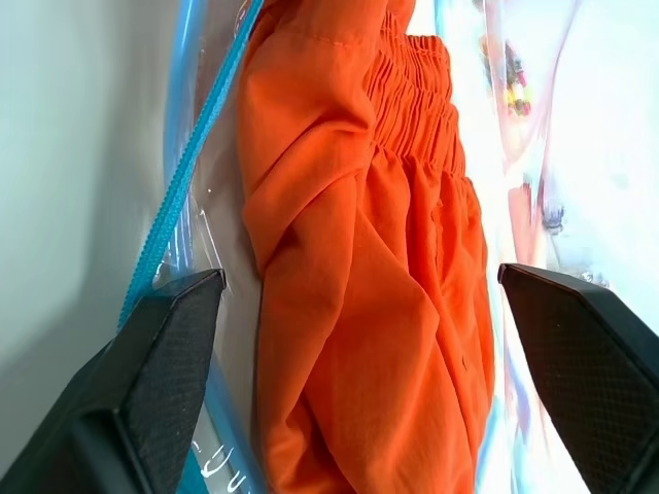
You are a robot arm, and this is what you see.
Comparing the surface at column 82, row 138 with the surface at column 378, row 223, the object at greater depth is the surface at column 378, row 223.
The depth at the surface at column 268, row 478 is 3.8in.
A string stretched from the surface at column 335, row 413 to the surface at column 143, row 191 would measure 2.8in.
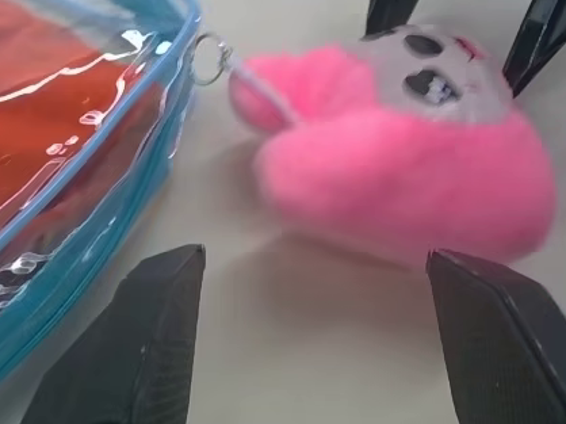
Comparing the surface at column 71, row 300 with the surface at column 515, row 366, the object at greater depth is the surface at column 71, row 300.
The depth at the surface at column 247, row 278 is 7.1in.
A string stretched from the surface at column 488, row 235 to the surface at column 247, row 278 would measure 3.1in.
